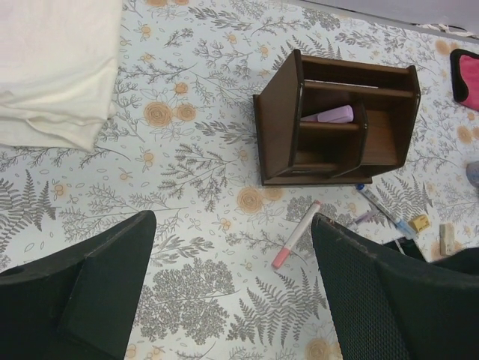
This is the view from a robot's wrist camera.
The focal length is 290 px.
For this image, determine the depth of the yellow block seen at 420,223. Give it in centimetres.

50.3cm

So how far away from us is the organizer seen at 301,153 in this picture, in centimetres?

45.9cm

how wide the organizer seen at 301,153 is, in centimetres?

22.1cm

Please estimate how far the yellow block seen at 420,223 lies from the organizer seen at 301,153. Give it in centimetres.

24.9cm

